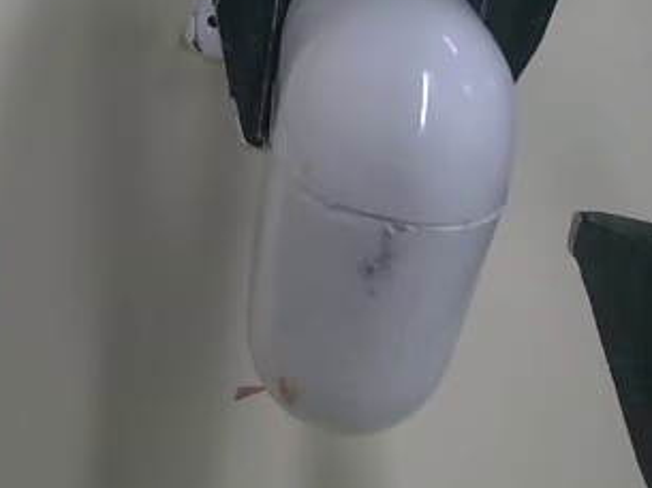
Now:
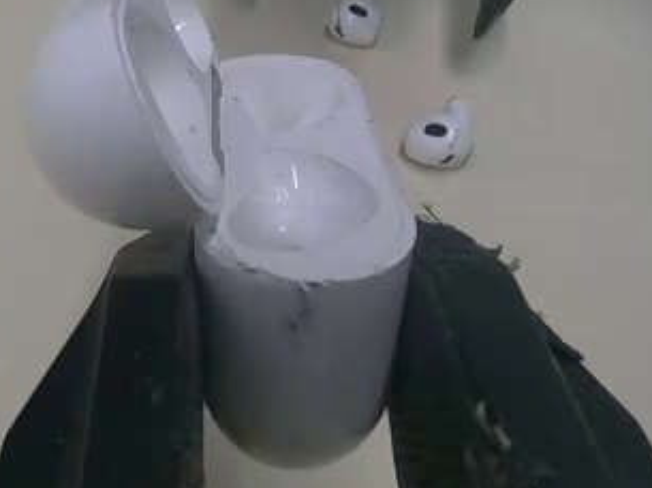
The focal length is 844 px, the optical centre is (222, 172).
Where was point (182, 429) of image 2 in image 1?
on the gripper
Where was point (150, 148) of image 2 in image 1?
moved
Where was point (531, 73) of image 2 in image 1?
hidden
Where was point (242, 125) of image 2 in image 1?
moved
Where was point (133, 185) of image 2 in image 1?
moved
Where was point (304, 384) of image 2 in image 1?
on the gripper
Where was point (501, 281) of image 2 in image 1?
on the gripper
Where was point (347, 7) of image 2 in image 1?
[205, 19]
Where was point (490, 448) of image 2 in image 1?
on the gripper
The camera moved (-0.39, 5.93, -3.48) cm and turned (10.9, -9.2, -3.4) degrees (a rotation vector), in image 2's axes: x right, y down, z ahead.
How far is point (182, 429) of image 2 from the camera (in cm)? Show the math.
In image 1: it moves with the camera, so can't triangulate
Estimated depth ≈ 6.3 cm
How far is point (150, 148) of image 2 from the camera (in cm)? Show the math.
In image 1: it moved, so can't triangulate
Estimated depth ≈ 8.0 cm
